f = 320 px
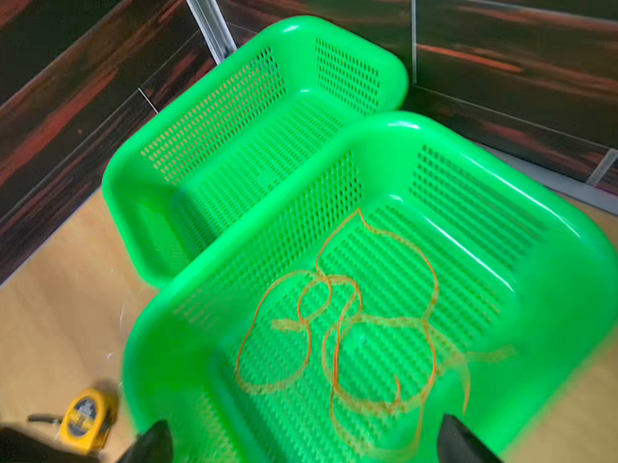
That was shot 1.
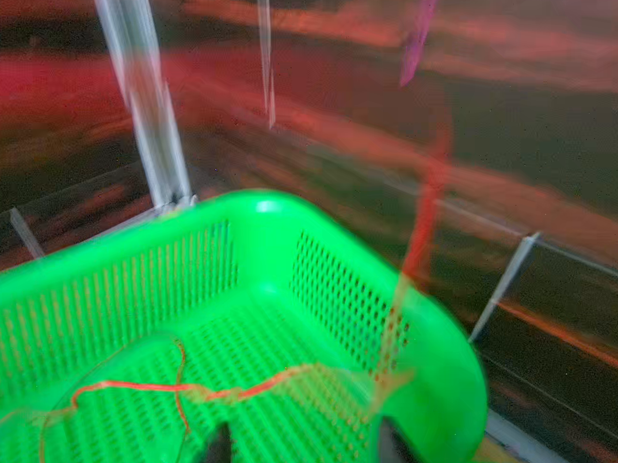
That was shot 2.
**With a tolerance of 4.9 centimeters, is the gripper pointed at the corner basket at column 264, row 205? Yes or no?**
yes

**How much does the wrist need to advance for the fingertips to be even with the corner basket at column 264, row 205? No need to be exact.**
around 23 centimeters

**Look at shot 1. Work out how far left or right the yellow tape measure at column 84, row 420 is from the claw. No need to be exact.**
26 centimeters to the left

